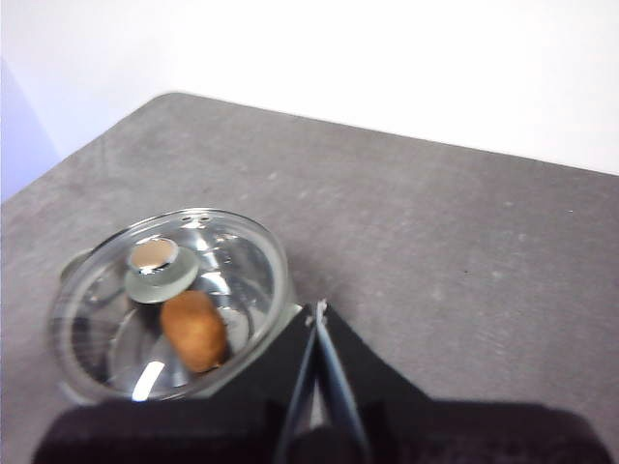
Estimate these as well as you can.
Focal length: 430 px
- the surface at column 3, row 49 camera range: 49 in
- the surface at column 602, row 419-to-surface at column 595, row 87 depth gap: 8 in
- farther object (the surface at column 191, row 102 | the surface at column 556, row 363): The surface at column 191, row 102
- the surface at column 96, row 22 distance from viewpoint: 40 in
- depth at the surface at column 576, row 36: 24 in
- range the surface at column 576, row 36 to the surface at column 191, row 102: 30 in
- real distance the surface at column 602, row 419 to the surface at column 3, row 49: 63 in
